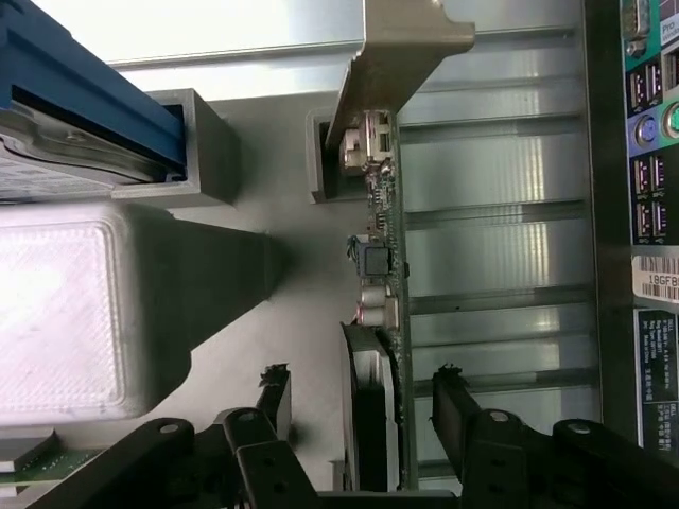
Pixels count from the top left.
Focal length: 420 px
nearer of pixel [555, 242] and the gpu at [384, 239]: the gpu at [384, 239]
pixel [592, 150] z-depth: 17.6 centimetres
depth difference (pixel [474, 83] farther than pixel [470, 24]): 12.0 centimetres
far object pixel [199, 60] vs pixel [163, 258]: pixel [199, 60]
measured distance pixel [474, 83] to the gpu at [384, 239]: 11.1 centimetres
